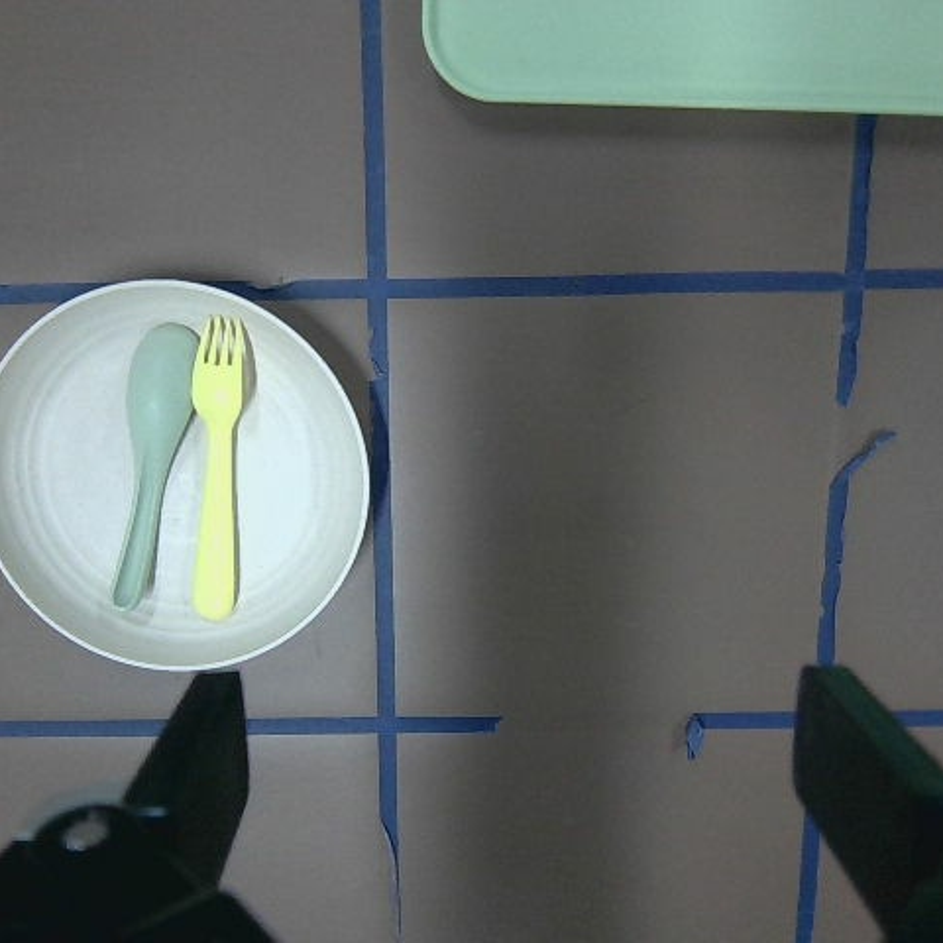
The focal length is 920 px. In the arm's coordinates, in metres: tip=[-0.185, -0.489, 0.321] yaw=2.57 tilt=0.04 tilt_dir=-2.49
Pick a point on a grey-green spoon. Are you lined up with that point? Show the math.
Grey-green spoon: pixel (158, 388)
Spot straight below the gripper: (480, 436)
Gap right in the image: about -0.162 m
Gap up in the image: about 0.029 m
Image right, in the arm's axes = (cos(yaw), sin(yaw)) = (cos(2.57), sin(2.57)) = (-0.841, 0.541)
Image up, in the arm's axes = (-sin(yaw), cos(yaw)) = (-0.541, -0.841)
Move = gap right * image right + gap up * image up = -0.162 * (-0.841, 0.541) + 0.029 * (-0.541, -0.841) = (0.121, -0.112) m
Target = tip + move = (-0.185, -0.489) + (0.121, -0.112) = (-0.064, -0.601) m
Distance to move = sqrt(0.121^2 + (-0.112)^2) = 0.165 m
Lined up (within 0.02 m)? 0.165 >= 0.02, so no
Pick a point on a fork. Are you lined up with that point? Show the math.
Fork: pixel (221, 354)
Spot straight below the gripper: (480, 436)
Gap right in the image: about -0.129 m
Gap up in the image: about 0.045 m
Image right, in the arm's axes = (cos(yaw), sin(yaw)) = (cos(2.57), sin(2.57)) = (-0.841, 0.541)
Image up, in the arm's axes = (-sin(yaw), cos(yaw)) = (-0.541, -0.841)
Move = gap right * image right + gap up * image up = -0.129 * (-0.841, 0.541) + 0.045 * (-0.541, -0.841) = (0.084, -0.108) m
Target = tip + move = (-0.185, -0.489) + (0.084, -0.108) = (-0.101, -0.597) m
Distance to move = sqrt(0.084^2 + (-0.108)^2) = 0.137 m
Lined up (within 0.02 m)? 0.137 >= 0.02, so no
